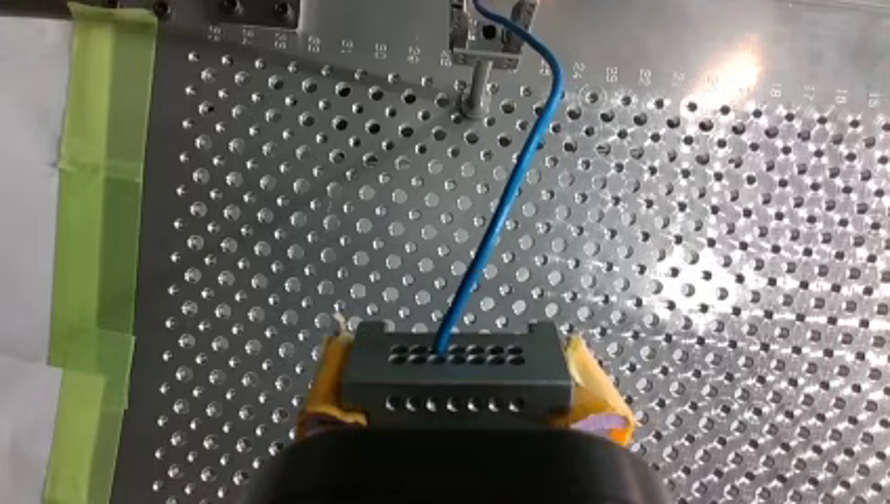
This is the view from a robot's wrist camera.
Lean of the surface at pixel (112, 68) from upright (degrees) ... 90
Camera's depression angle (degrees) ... 90
